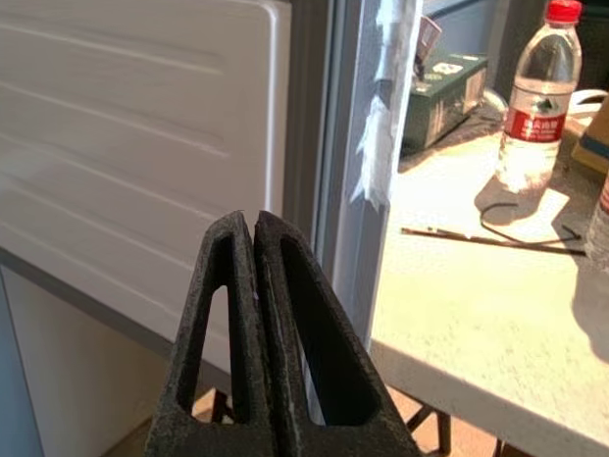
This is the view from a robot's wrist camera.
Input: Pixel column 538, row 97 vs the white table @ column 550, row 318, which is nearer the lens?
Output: Looks like the white table @ column 550, row 318.
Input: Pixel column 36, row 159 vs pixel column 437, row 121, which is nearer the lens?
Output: Looks like pixel column 36, row 159.
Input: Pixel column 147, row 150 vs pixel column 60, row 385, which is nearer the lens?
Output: Looks like pixel column 147, row 150.
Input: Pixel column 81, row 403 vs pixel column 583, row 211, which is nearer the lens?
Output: Looks like pixel column 583, row 211.
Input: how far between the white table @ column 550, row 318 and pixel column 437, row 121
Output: Estimated: 0.356 m.
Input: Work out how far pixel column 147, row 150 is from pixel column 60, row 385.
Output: That's roughly 0.814 m.
